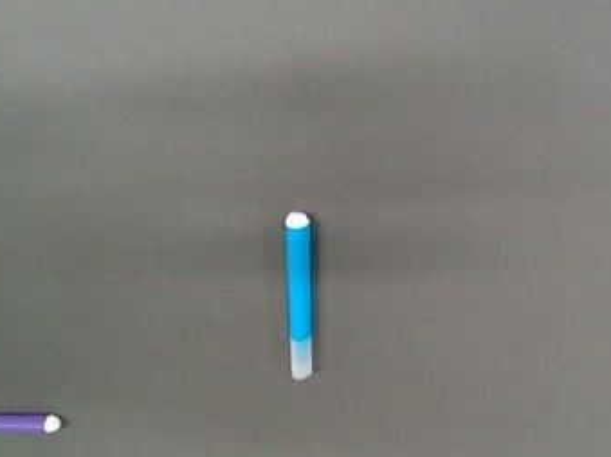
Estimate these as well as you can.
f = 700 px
checking depth order, the blue marker near (300, 288) or pixel (255, 448) nearer the camera? the blue marker near (300, 288)
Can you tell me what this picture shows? A blue marker with a translucent cap lies on a plain grey surface, with the end of a purple marker poking in at the lower left.
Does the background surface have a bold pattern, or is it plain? Plain, with faint shading
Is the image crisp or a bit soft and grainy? A bit soft and grainy
Tell me how far it is between pixel (606, 313) and pixel (109, 36). 14.0 inches
Taking depth into account, what's the distance between pixel (209, 258) and the blue marker near (300, 288)? 2.7 inches
I'd like to know the distance between pixel (260, 83) and pixel (521, 369). 10.2 inches
